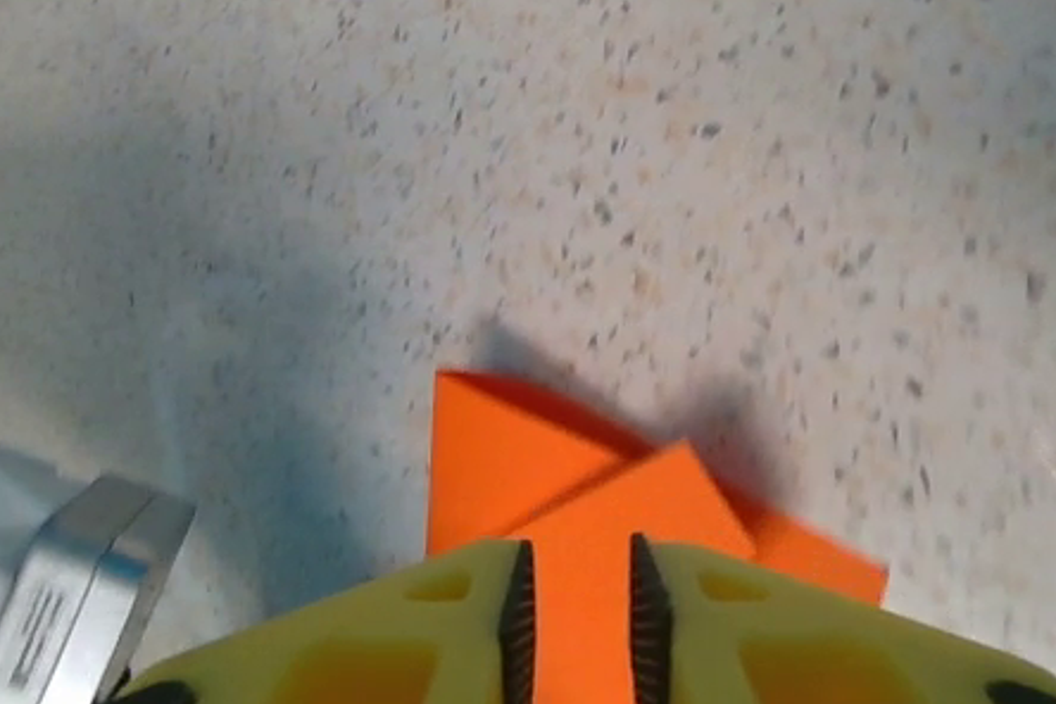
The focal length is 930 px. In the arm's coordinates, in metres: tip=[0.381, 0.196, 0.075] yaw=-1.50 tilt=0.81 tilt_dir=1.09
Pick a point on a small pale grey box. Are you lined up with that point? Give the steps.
Small pale grey box: at (44, 610)
Going straight down, the gripper lands at: (874, 440)
Error right in the image ≈ -0.133 m
Error up in the image ≈ -0.042 m
Image right, in the arm's axes = (cos(yaw), sin(yaw)) = (cos(-1.50), sin(-1.50)) = (0.071, -0.997)
Image up, in the arm's axes = (-sin(yaw), cos(yaw)) = (0.997, 0.071)
Move = error right × image right + error up × image up = -0.133 × (0.071, -0.997) + (-0.042) × (0.997, 0.071) = (-0.051, 0.130) m
New position = tip + move = (0.381, 0.196) + (-0.051, 0.130) = (0.330, 0.326) m
Length of the move = √((-0.051)² + 0.130²) = 0.140 m
Lined up (within 0.02 m)? 0.140 ≥ 0.02, so no
